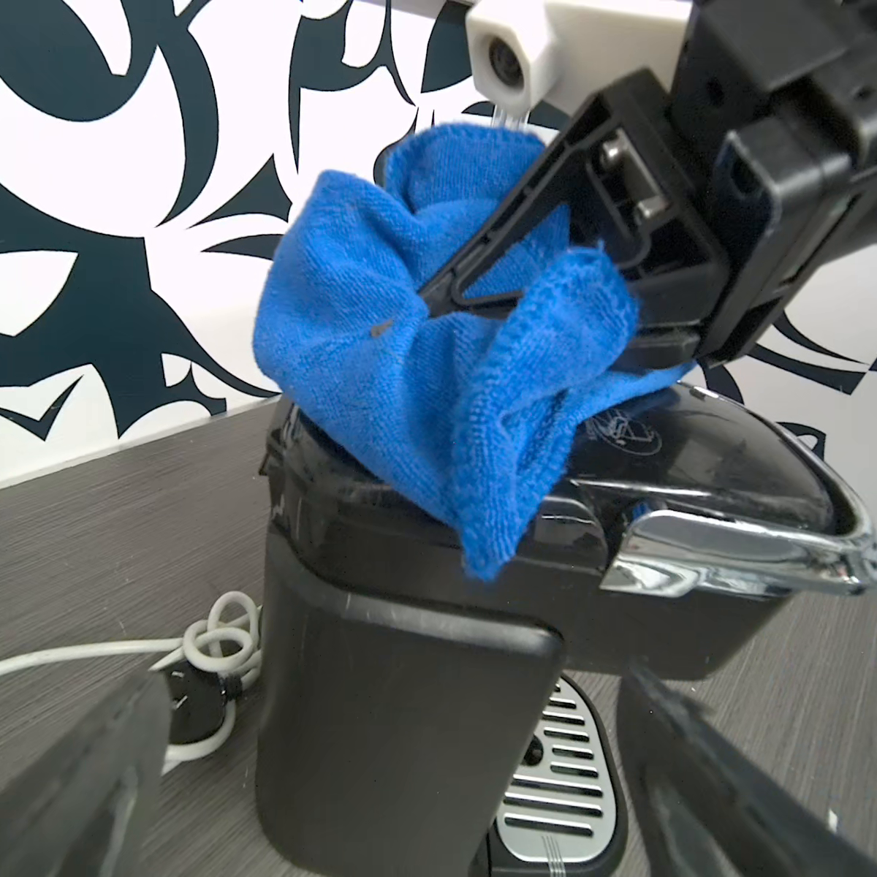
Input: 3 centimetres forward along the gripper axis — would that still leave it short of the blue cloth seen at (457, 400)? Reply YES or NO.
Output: YES
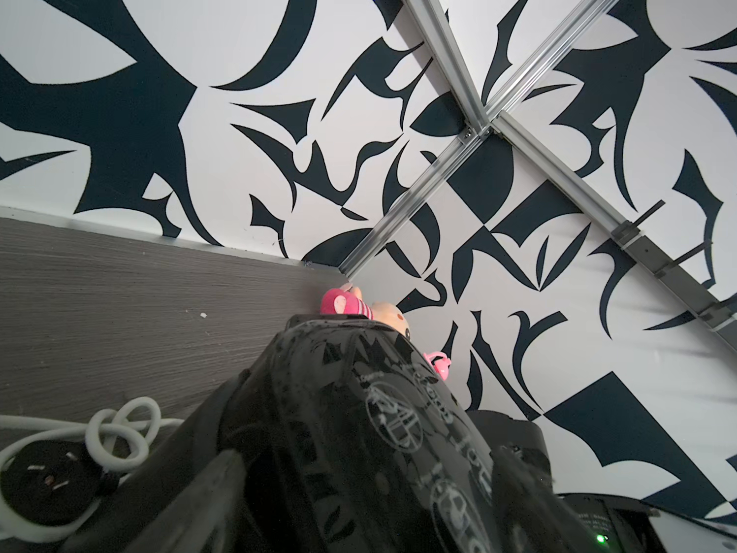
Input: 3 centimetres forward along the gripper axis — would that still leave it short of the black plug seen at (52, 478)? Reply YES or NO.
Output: YES
